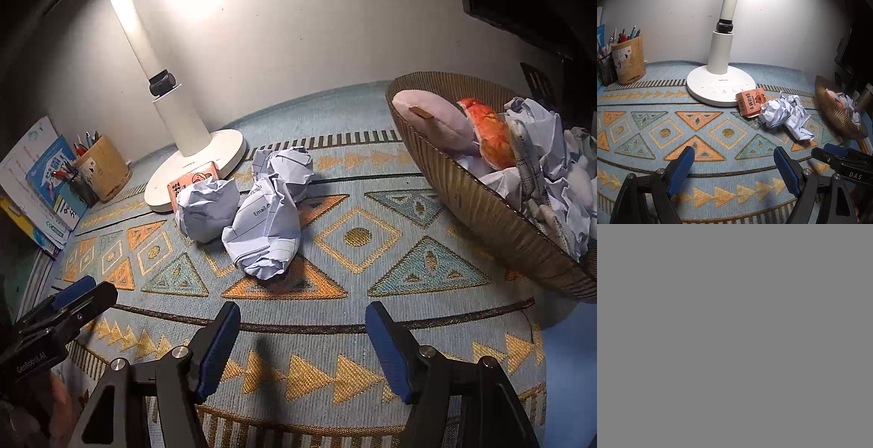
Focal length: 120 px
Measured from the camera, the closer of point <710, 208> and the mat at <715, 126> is point <710, 208>.
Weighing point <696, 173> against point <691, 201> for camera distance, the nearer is point <691, 201>.
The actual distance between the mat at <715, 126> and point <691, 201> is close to 12 centimetres.
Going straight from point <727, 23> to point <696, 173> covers 27 centimetres.
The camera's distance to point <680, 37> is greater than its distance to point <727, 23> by 6 centimetres.
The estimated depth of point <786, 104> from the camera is 19 centimetres.
